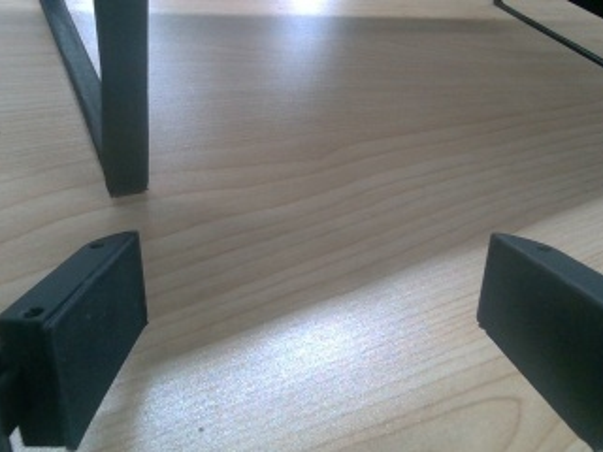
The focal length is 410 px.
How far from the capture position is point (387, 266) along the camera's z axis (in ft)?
0.522

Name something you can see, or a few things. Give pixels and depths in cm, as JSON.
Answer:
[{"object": "shelf leg", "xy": [125, 104], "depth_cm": 11.7}]

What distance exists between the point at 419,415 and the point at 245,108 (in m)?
0.158

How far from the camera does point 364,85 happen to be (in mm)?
257

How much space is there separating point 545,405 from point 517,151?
0.158 m

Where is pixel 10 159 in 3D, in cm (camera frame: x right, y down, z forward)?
(-11.0, -2.5, 14.7)

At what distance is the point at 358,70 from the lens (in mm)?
269

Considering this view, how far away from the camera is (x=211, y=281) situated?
0.134 metres

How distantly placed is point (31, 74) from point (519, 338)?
218mm

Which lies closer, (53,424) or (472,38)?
(53,424)

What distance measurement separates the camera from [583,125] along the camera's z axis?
29.7 centimetres

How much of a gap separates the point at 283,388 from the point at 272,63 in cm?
19.6

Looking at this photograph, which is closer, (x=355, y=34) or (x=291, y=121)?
(x=291, y=121)

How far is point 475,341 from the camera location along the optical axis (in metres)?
0.146

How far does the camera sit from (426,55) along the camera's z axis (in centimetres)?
31.5

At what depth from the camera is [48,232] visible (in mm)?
130

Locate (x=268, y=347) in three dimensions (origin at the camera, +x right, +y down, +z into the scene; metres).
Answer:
(-0.010, 0.037, 0.124)

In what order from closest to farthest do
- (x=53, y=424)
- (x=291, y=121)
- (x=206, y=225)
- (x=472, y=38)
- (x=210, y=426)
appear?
(x=53, y=424), (x=210, y=426), (x=206, y=225), (x=291, y=121), (x=472, y=38)
